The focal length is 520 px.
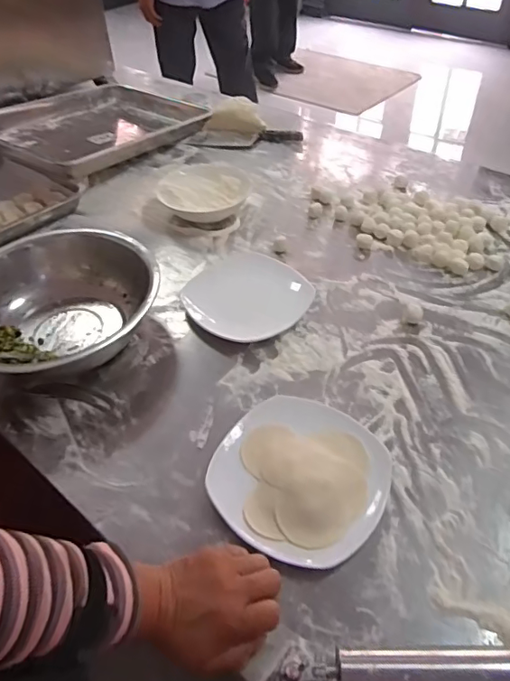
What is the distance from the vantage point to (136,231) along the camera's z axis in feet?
3.005

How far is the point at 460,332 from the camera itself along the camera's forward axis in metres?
0.744

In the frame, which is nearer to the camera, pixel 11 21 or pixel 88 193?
pixel 88 193

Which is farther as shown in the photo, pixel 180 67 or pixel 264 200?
pixel 180 67

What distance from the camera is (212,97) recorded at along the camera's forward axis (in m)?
1.380

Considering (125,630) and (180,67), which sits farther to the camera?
(180,67)

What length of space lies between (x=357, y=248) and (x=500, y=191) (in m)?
0.373

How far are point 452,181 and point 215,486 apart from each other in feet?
2.675

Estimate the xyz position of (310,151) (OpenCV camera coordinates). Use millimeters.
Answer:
(122, -421, 1124)

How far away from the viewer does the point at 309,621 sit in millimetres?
495

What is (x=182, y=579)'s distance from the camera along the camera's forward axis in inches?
19.12

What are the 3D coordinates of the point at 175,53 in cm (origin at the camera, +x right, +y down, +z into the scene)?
(-31.8, -115.1, 199.7)

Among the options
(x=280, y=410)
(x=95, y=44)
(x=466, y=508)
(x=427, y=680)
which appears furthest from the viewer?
(x=95, y=44)

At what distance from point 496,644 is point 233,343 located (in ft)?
1.421

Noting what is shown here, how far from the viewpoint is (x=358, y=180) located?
3.424 feet

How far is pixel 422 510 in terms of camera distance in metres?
0.562

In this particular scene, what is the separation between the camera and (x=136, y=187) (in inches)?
40.57

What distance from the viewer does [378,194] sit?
3.154 ft

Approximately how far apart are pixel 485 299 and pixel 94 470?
0.600 m

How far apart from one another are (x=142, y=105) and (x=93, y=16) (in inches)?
9.58

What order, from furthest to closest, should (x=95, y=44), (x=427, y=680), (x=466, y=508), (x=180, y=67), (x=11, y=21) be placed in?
1. (x=180, y=67)
2. (x=95, y=44)
3. (x=11, y=21)
4. (x=466, y=508)
5. (x=427, y=680)

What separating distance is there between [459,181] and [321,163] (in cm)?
28.4

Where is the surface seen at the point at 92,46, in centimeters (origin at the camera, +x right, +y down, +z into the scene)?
(-42.2, -76.4, 128.9)
